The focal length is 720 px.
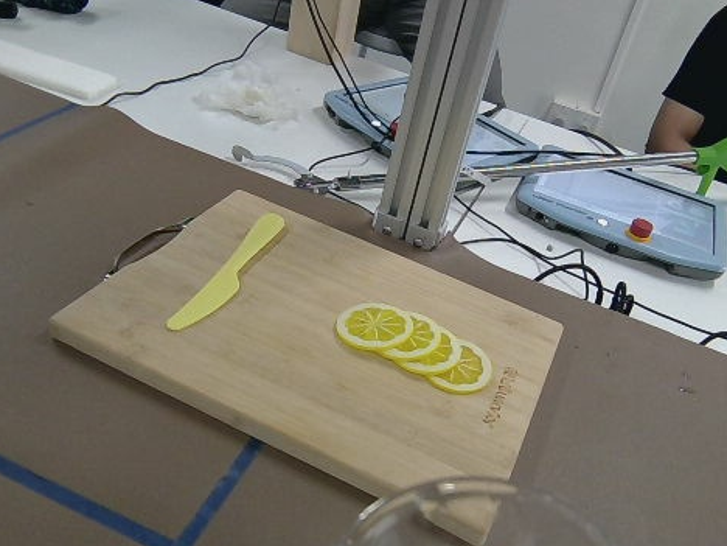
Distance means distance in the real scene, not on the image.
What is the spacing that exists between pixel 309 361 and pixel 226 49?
0.926 meters

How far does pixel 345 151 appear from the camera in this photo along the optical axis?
1.059m

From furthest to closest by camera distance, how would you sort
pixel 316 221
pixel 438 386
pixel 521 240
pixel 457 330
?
pixel 521 240
pixel 316 221
pixel 457 330
pixel 438 386

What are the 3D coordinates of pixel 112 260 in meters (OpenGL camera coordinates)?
(-0.205, 0.010, -0.603)

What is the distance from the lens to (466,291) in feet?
2.052

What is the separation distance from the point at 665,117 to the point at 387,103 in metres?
0.705

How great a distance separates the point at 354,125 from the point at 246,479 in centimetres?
72.4

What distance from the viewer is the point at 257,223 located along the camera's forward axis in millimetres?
644

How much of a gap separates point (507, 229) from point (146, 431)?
621 millimetres

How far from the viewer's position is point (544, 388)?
1.866ft

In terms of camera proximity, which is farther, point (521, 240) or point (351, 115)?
point (351, 115)

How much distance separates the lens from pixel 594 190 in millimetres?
1051

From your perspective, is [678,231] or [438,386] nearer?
[438,386]

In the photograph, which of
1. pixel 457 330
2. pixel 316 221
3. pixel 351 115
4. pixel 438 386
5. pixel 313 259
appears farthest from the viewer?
pixel 351 115

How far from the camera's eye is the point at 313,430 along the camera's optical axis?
1.551 feet

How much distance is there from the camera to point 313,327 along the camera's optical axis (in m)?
0.553

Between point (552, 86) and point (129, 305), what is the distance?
7.317 feet

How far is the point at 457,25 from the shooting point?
57.5cm

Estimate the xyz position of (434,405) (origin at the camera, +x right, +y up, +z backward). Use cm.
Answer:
(5.0, -9.4, -50.9)

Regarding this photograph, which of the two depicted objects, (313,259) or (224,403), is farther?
(313,259)

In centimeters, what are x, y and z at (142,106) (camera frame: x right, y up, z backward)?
(-31.8, 24.0, -106.2)

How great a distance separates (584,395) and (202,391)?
0.980 feet

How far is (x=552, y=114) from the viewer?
8.279 ft
